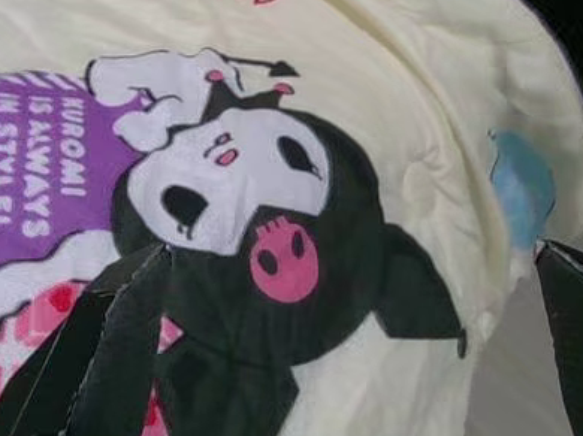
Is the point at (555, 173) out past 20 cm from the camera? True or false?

True.

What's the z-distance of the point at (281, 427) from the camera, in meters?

0.235 m.

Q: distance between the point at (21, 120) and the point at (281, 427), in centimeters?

That's roughly 16.1 cm.

